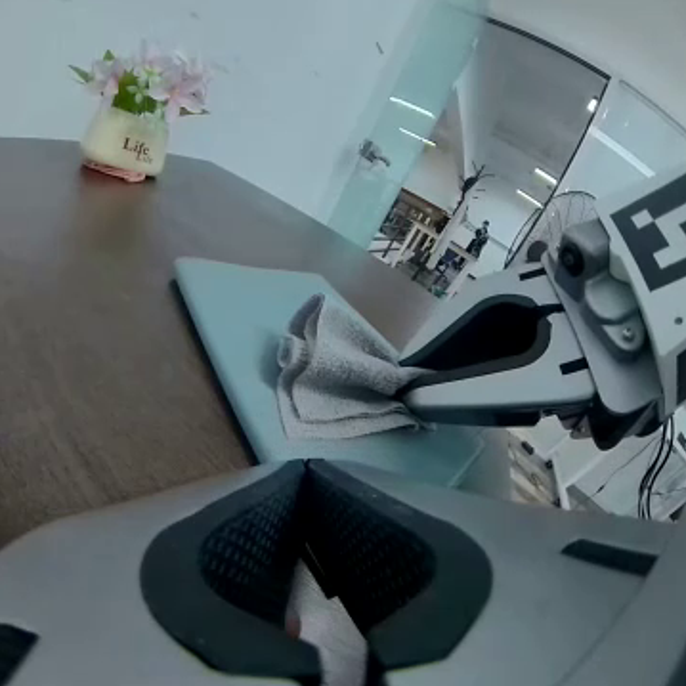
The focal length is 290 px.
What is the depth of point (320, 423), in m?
0.146
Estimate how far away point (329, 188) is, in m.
1.314
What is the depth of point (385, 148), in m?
1.411
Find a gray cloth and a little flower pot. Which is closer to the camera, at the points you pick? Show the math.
Gray cloth: at (343, 373), depth ≈ 14.2 cm
Little flower pot: at (121, 142), depth ≈ 31.9 cm
Depths: 14.2 < 31.9
Answer: gray cloth
